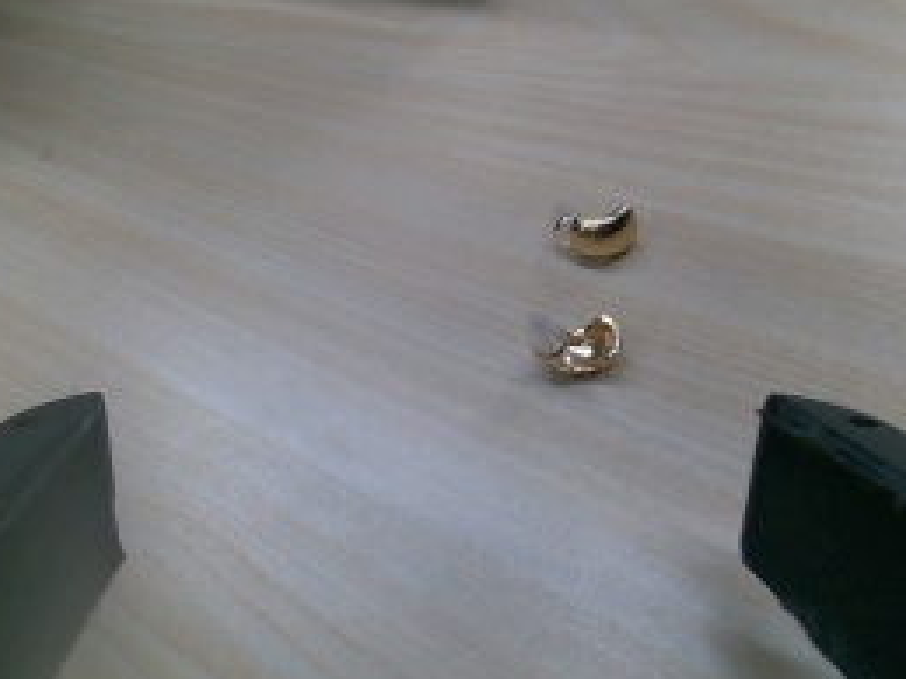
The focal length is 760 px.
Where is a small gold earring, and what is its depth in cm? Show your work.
Pixel: (578, 355)
Opposite edges: (533, 346), (620, 346)
Apparent size = 620 - 533 = 87 px
Actual size ≈ 1.5 cm
Distance = focal length * actual size / apparent size = 760 * 1.5 / 87 = 13.1 cm
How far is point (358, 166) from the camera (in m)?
0.182
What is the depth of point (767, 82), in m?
0.164
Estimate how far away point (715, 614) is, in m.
0.111
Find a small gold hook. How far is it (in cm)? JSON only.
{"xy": [592, 236], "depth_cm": 14.6}
